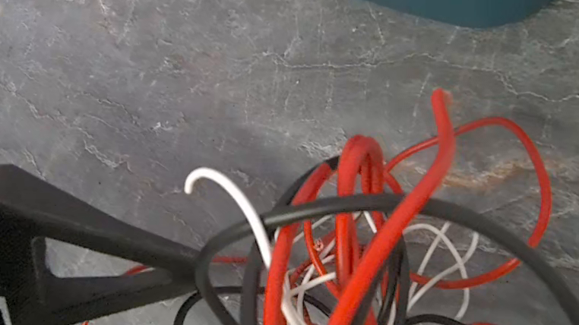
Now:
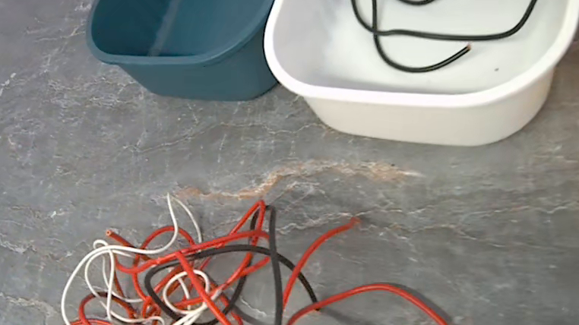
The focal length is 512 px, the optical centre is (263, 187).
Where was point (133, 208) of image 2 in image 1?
[272, 151]
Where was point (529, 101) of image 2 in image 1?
out of view
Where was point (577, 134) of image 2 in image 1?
out of view
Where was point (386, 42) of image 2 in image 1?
out of view
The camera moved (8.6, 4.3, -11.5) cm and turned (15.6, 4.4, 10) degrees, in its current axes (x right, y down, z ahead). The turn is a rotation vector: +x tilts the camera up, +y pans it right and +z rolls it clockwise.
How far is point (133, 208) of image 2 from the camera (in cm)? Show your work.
In image 1: (272, 151)
Lens distortion: small
Corrected for the turn = (272, 151) rotated by (-15.6, -4.4, -10) degrees = (238, 294)
Parallax in x = 238 − 133 = 105 px
Pixels from centre = 238 − 263 = -25 px
Depth = (focal length × move right − pixels from centre × move ahead) ÷ parallax = (512 × 8.6 − (-25) × (-11.5)) ÷ 105 = (4403.2 − 287.5) ÷ 105 = 4115.7 ÷ 105 = 39.2 cm
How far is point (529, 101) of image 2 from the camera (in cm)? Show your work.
In image 1: out of view, so can't triangulate
Depth by eye ≈ 25.6 cm
